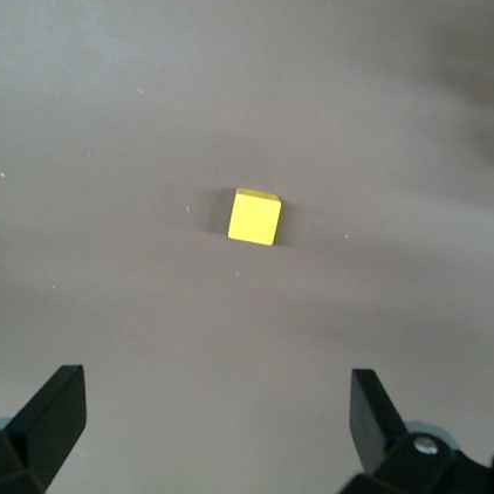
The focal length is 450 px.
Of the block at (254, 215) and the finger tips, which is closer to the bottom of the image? The finger tips.
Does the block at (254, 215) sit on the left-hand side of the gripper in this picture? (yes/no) No.
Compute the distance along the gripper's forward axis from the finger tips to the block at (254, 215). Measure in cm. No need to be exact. Roughly 33 cm.
